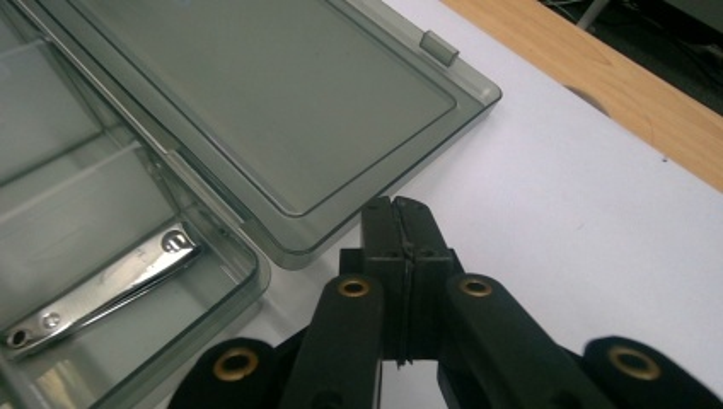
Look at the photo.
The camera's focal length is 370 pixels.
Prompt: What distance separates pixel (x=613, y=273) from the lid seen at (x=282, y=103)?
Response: 6.2 in.

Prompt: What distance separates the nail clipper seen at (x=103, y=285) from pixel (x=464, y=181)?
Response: 5.5 in.

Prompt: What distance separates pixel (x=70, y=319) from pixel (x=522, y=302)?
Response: 5.9 in.

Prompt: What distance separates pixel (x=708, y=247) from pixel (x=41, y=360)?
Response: 10.1 in.

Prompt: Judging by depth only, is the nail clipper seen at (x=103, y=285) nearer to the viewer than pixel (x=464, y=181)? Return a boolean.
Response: True

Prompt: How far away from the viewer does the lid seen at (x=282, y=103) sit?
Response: 6.5 in.

